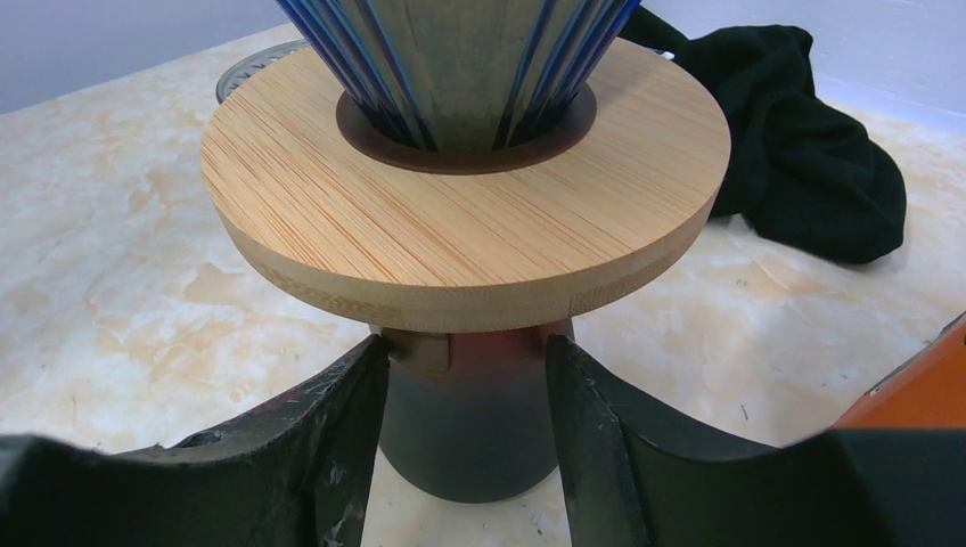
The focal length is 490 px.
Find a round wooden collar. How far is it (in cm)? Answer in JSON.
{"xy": [414, 251], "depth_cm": 8.2}
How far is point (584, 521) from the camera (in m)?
0.102
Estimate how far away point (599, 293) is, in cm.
8.4
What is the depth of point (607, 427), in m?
0.084
